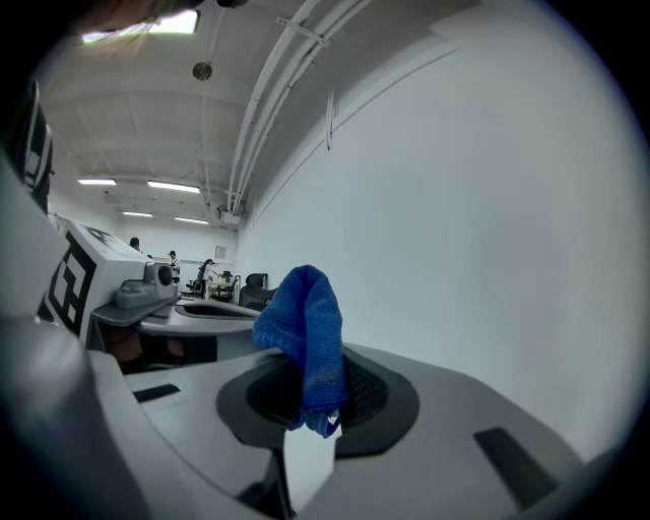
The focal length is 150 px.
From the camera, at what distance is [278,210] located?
1.587m

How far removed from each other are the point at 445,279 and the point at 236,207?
4.302m

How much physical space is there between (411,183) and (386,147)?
23.1 centimetres

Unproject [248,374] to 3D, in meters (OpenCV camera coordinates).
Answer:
(-0.035, 0.051, 0.060)

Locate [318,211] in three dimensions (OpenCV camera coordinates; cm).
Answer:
(-2.2, -33.0, 90.6)

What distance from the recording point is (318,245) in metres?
0.869

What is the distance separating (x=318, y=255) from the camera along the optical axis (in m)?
0.859

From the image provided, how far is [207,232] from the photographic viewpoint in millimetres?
4594

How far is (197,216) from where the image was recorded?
4.119 m

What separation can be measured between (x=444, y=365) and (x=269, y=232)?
6.210 ft

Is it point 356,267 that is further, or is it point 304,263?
point 304,263

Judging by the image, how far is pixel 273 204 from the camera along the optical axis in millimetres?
1790

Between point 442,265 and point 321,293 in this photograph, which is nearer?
point 321,293

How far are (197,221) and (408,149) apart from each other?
5941 millimetres

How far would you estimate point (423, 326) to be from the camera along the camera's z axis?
0.372 metres

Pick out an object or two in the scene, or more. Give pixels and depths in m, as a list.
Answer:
- cloth [303,336]: 0.094 m

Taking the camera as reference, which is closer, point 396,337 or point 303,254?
point 396,337

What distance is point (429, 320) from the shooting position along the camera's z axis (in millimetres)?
361
